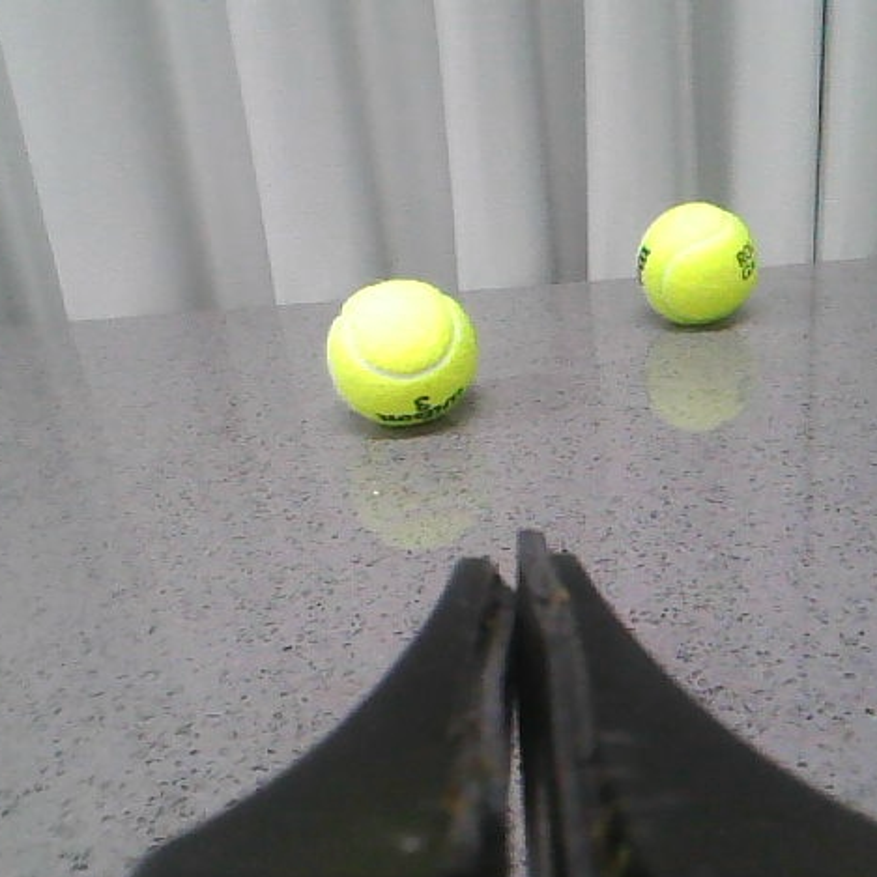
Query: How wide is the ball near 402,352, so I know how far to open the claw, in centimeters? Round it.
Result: 7 centimeters
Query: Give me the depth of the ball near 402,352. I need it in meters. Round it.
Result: 0.40 meters
